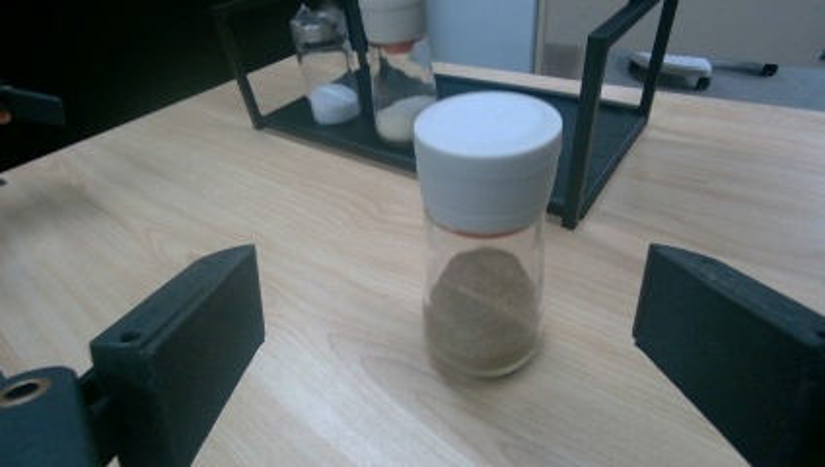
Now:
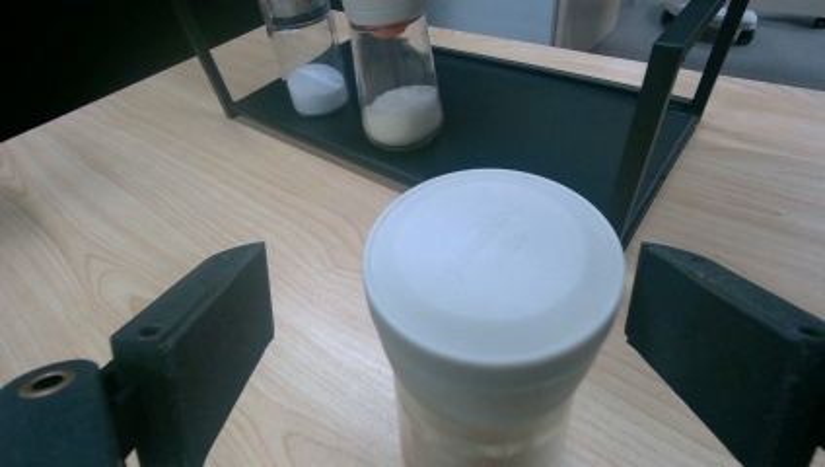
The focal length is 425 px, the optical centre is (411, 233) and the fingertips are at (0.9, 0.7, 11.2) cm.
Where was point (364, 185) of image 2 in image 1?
[378, 173]
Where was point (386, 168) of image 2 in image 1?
[396, 157]
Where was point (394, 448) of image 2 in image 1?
[417, 338]
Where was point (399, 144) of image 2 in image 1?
[405, 140]
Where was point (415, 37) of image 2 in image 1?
[420, 56]
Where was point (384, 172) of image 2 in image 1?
[394, 162]
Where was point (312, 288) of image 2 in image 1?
[341, 243]
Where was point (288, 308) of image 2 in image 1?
[323, 256]
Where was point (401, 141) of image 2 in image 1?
[408, 138]
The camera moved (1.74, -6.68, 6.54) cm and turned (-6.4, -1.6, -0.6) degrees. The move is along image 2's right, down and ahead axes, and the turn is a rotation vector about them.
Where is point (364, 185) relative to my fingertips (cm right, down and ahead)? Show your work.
Match in image 1: (378, 173)
Lens distortion: small
With the camera's turn undone = (378, 173) rotated by (6.4, 1.6, 0.6) degrees = (390, 123)
Parallax in y = 123 - 185 = -62 px
Pixels from centre = 123 - 233 = -110 px
Depth = (focal length * move down - pixels from centre * move ahead) / parallax = (425 * (-6.68) - (-110) * 6.54) / (-62) = (-2839 - (-719.4)) / (-62) = -2119.6 / (-62) = 34.2 cm
Right of the camera = (x - centre x) * depth / focal length = (364 - 411) * 34.2 / 425 = -3.8 cm
Down from the camera = (y - centre y) * depth / focal length = (185 - 233) * 34.2 / 425 = -3.9 cm
From the fingertips = (right, down, depth) - fingertips = (-3.8, -3.9, 34.2) - (0.9, 0.7, 11.2) = (-4.7, -4.6, 23.0) cm
Would closing now pinch that exact spot? no
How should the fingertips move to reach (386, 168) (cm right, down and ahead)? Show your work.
Match in image 1: (396, 157)
Lens distortion: small
With the camera's turn undone = (396, 157) rotated by (6.4, 1.6, 0.6) degrees = (409, 107)
Parallax in y = 107 - 168 = -61 px
Pixels from centre = 107 - 233 = -126 px
Depth = (focal length * move down - pixels from centre * move ahead) / parallax = (425 * (-6.68) - (-126) * 6.54) / (-61) = (-2839 - (-824.04)) / (-61) = -2014.96 / (-61) = 33.0 cm
Right of the camera = (x - centre x) * depth / focal length = (386 - 411) * 33.0 / 425 = -1.9 cm
Down from the camera = (y - centre y) * depth / focal length = (168 - 233) * 33.0 / 425 = -5.0 cm
From the fingertips = (right, down, depth) - fingertips = (-1.9, -5.0, 33.0) - (0.9, 0.7, 11.2) = (-2.8, -5.7, 21.8) cm
Would closing now pinch that exact spot? no
